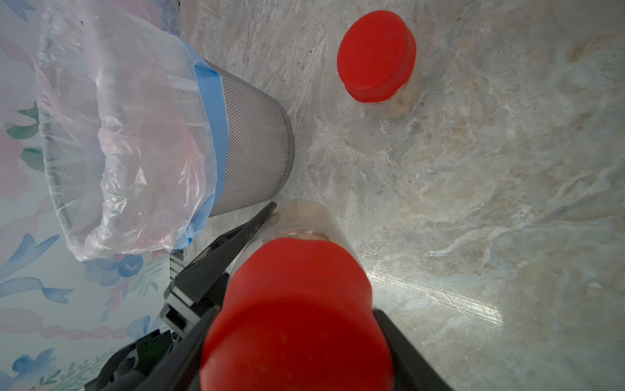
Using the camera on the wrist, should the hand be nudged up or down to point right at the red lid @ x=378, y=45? up
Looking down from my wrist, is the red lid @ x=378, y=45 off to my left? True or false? False.
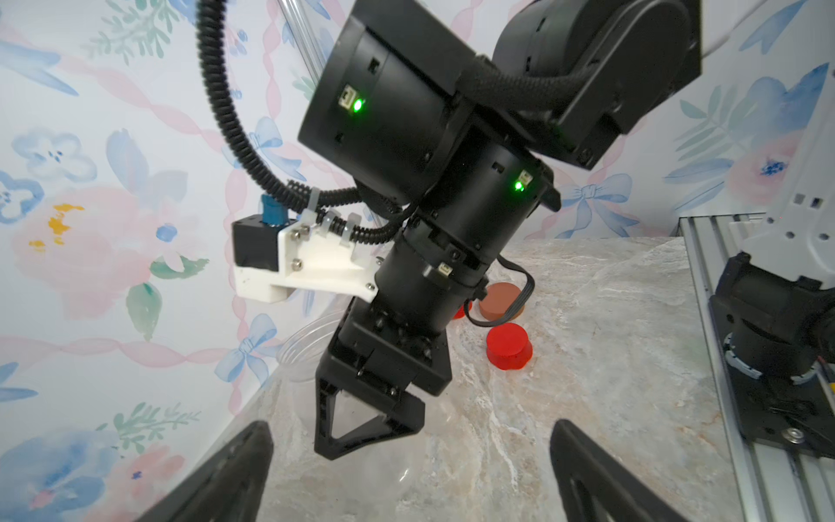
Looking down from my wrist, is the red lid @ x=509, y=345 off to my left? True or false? False.
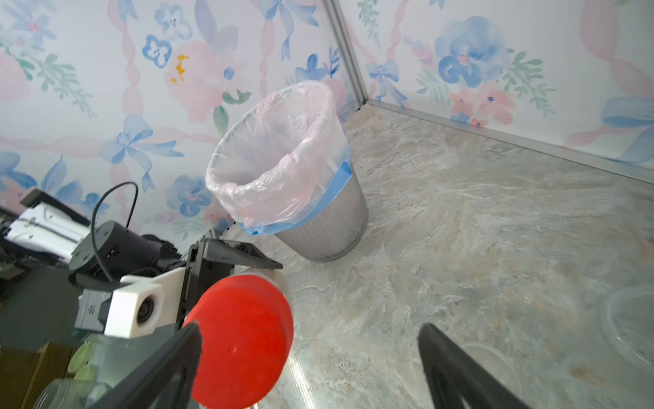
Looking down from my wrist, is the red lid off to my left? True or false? True.
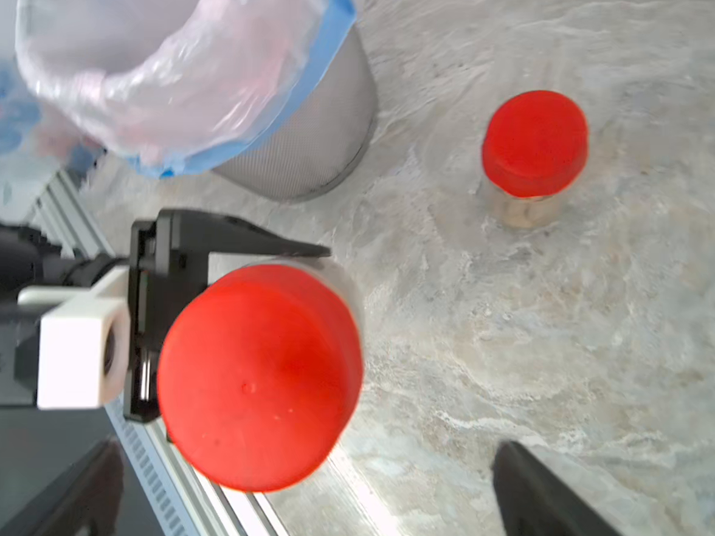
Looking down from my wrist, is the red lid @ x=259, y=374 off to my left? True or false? True.
